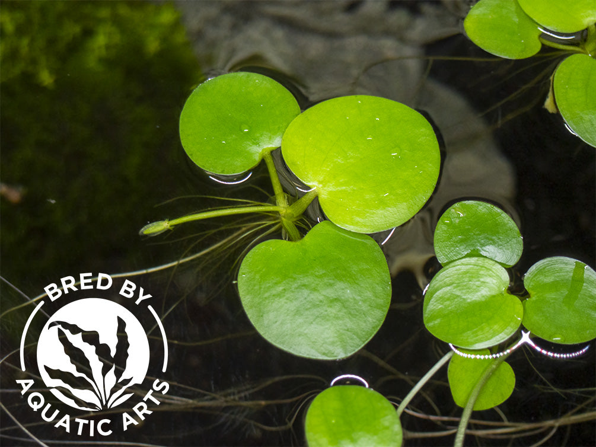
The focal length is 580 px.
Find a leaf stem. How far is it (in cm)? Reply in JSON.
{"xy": [206, 214], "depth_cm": 10.4}
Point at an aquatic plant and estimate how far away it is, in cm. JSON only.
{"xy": [345, 184], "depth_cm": 9.9}
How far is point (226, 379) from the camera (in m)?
0.106
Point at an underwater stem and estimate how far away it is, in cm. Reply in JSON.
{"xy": [423, 382], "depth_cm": 10.5}
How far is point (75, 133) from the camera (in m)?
0.117
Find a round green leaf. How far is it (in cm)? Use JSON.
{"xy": [365, 159], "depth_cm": 9.9}
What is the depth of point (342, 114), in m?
0.102
